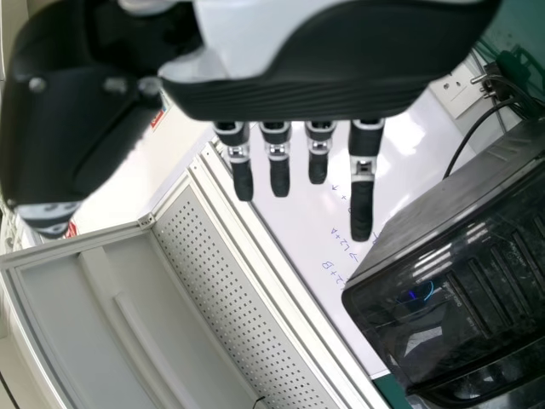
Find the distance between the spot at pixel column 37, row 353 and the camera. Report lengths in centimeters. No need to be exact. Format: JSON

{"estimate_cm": 16}

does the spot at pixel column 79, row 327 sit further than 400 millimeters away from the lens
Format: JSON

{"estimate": false}

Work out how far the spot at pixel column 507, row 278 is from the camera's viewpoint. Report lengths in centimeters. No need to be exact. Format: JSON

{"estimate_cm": 8}

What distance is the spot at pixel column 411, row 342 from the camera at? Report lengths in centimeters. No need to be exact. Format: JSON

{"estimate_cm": 10}

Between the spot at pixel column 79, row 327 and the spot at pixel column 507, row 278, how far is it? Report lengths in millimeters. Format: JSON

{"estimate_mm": 280}

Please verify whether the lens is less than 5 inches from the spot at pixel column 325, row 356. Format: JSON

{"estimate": false}

